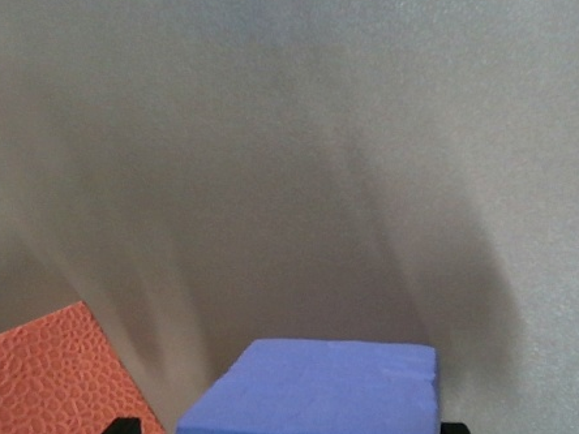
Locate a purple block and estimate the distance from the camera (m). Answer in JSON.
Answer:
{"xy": [320, 433], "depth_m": 0.106}

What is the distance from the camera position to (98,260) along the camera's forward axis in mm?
186

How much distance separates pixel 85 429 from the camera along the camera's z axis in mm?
160

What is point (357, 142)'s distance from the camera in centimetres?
15.6

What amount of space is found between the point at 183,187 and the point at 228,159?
0.062 ft

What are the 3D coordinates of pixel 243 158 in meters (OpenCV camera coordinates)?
(-0.015, -0.019, 0.167)

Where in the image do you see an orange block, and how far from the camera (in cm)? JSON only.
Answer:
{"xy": [20, 396], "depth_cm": 14.9}

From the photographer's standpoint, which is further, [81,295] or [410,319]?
[81,295]

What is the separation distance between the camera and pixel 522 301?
0.481 ft

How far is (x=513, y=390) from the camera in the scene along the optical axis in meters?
0.150

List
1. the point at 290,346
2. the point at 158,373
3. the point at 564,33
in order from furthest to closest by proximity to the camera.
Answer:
1. the point at 158,373
2. the point at 290,346
3. the point at 564,33

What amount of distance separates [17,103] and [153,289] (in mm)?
82

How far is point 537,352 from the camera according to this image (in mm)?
147

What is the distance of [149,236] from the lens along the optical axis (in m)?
0.180

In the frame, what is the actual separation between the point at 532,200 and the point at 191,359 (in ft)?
0.412

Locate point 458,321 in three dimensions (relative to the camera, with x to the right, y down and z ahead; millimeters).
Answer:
(53, 33, 153)

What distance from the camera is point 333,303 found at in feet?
0.535

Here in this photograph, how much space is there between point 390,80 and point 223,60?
5.3 cm

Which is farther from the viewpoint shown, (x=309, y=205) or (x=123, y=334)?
(x=123, y=334)
